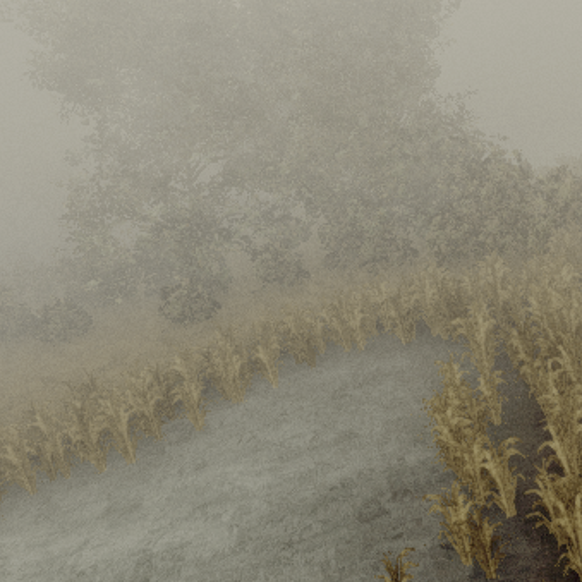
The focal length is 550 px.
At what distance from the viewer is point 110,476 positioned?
15.5 metres

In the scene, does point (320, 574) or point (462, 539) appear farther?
point (320, 574)

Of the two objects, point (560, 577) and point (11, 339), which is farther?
point (11, 339)

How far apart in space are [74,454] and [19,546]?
2959mm

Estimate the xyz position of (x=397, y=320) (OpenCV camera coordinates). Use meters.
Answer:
(3.38, 0.83, 17.01)

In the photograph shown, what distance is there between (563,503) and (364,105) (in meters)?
18.5

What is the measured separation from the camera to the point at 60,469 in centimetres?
1577

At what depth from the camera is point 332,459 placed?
12881mm

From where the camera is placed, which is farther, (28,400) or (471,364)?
(28,400)

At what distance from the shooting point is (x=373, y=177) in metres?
23.1

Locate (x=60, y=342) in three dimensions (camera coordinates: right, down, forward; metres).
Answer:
(-11.17, 2.28, 29.86)

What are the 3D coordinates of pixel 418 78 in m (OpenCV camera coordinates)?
(5.93, -9.96, 24.00)

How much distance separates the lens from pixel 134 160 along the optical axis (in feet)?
99.4

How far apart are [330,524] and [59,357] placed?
18292 mm

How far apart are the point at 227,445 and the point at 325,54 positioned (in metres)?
15.8

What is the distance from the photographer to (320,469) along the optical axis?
1267 cm

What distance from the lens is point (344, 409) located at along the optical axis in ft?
48.6

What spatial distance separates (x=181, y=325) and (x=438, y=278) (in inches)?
494

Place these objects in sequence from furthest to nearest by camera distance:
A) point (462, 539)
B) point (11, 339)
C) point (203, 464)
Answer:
point (11, 339), point (203, 464), point (462, 539)

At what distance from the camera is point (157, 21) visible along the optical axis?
29116mm

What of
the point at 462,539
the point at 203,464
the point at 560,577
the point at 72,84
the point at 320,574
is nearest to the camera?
the point at 560,577

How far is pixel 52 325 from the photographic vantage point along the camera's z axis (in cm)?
2800

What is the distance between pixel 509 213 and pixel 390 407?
9.78 meters
